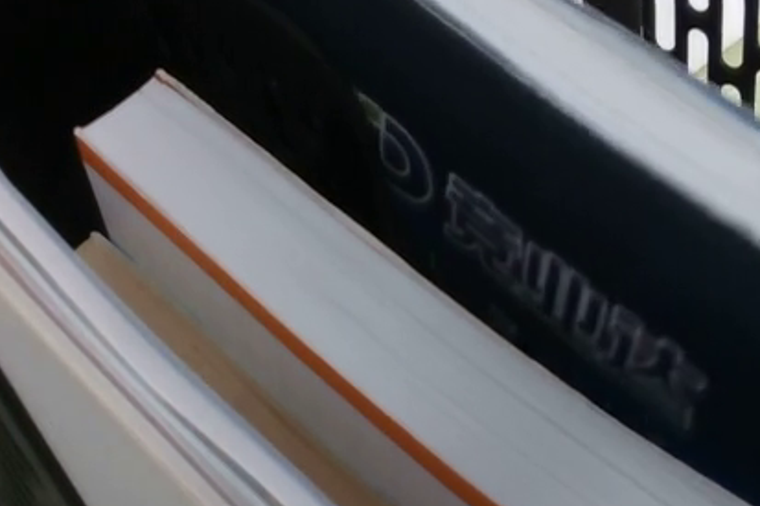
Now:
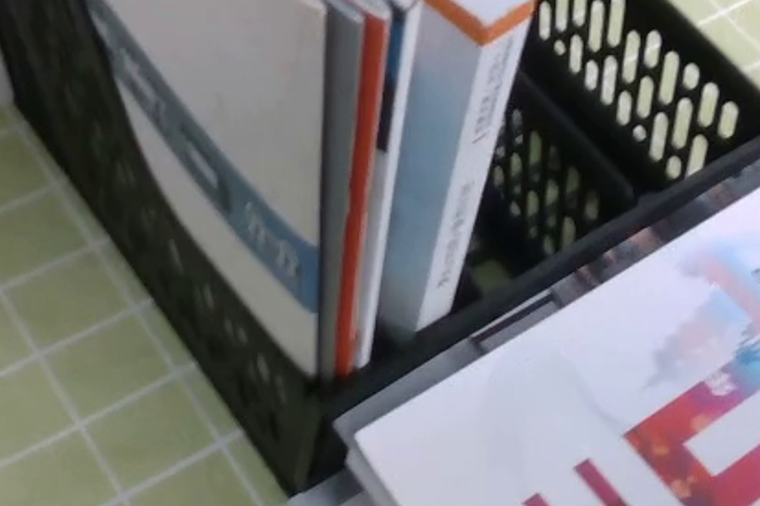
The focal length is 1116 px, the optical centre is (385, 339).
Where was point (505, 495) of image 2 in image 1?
out of view
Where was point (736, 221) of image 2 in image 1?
out of view
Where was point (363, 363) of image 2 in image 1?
out of view
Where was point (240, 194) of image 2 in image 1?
out of view
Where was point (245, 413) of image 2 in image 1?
out of view
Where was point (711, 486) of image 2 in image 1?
out of view
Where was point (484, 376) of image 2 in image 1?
out of view
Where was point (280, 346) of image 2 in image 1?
out of view
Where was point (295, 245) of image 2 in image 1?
out of view
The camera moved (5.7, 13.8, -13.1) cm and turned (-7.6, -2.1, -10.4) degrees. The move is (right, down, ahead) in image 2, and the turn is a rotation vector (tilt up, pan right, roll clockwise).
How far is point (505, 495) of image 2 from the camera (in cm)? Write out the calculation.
In image 1: out of view, so can't triangulate
Estimated depth ≈ 40.1 cm
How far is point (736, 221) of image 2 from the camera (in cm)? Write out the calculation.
In image 1: out of view, so can't triangulate
Estimated depth ≈ 47.5 cm
